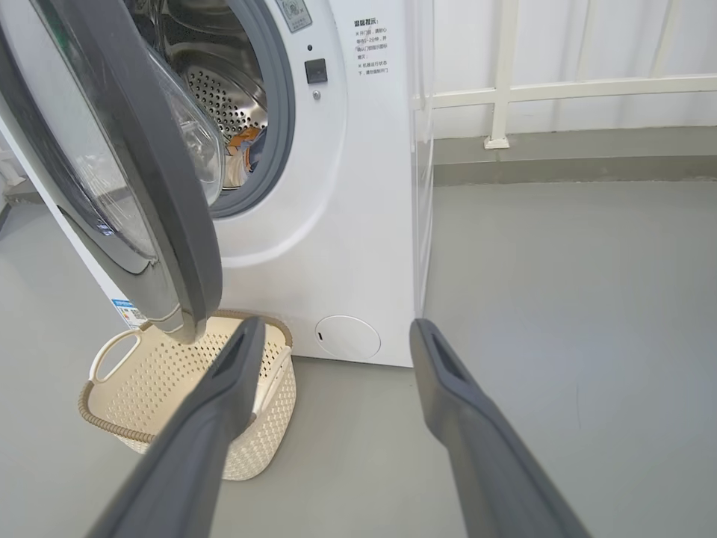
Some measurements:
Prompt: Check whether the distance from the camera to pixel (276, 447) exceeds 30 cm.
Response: Yep

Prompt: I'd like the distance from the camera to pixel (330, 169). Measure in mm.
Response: ~413 mm

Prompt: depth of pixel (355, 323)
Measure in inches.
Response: ~20.8 in

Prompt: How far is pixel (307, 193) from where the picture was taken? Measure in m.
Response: ~0.441 m

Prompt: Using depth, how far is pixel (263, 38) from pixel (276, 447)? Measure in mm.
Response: ~488 mm

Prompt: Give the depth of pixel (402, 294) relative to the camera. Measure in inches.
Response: ~18.9 in

